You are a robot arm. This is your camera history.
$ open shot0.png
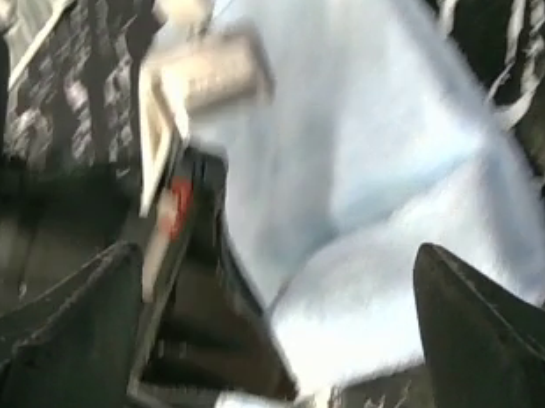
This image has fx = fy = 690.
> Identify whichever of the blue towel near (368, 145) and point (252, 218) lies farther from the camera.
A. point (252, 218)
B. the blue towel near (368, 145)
A
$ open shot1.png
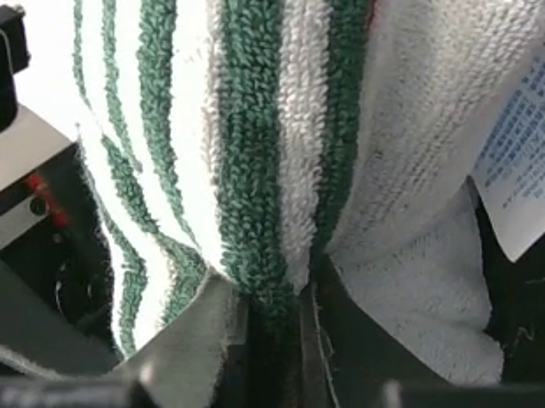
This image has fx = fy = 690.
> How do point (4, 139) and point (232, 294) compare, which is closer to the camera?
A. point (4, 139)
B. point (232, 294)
B
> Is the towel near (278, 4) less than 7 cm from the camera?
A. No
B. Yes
A
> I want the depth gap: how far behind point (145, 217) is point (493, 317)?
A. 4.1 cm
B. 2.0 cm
A
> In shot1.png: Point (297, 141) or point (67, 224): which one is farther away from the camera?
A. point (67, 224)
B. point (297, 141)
A
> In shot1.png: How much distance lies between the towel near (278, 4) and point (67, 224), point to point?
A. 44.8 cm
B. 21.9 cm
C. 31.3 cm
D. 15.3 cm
D
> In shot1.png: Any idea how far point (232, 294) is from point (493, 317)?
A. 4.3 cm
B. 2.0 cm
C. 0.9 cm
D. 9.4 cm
D
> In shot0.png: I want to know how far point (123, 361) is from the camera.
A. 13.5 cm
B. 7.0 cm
A
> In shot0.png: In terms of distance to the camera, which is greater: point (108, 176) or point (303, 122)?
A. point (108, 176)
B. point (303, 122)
B
